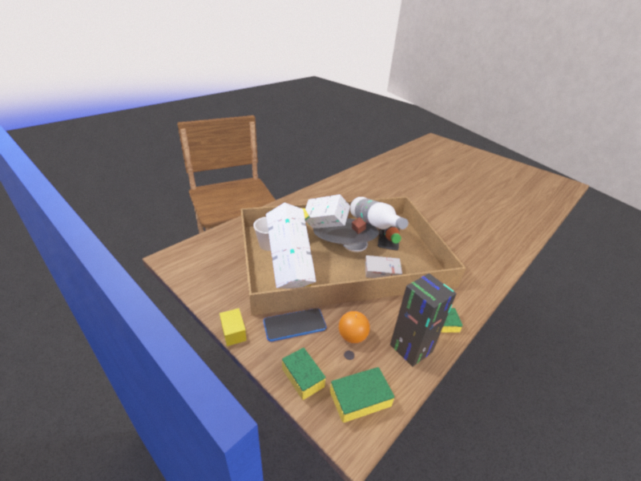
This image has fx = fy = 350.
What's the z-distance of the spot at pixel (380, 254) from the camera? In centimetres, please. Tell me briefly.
The spot at pixel (380, 254) appears at a camera distance of 113.9 cm.
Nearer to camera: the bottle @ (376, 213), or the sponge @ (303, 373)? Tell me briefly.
Weighing the bottle @ (376, 213) against the sponge @ (303, 373) for camera distance, the nearer is the sponge.
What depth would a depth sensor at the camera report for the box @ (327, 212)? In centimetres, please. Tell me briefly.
The distance between the lens and the box @ (327, 212) is 108.2 cm.
